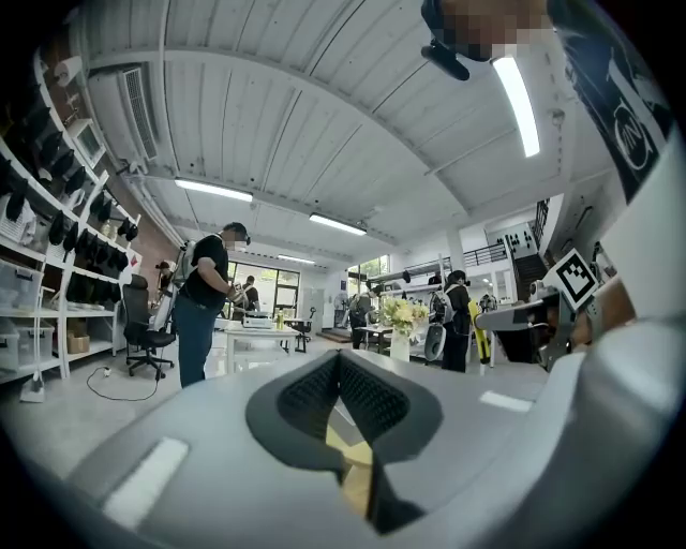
Query: Who is nearer to the camera, pixel (468, 203) or pixel (204, 178)? Reply in plain English.
Result: The nearer one is pixel (204, 178).
Query: Depth order question: does pixel (325, 322) come after pixel (378, 233) going away from the camera? (Y/N)
Result: Y
Query: Give the depth of pixel (366, 210) relative to the camera. In feet, please. Roughly is fine. Reply in plain English.
Result: 11 feet from the camera.
Query: depth of pixel (397, 241)
In feet, please. Roughly is fine. Reply in plain English.
Result: Maybe 14 feet.
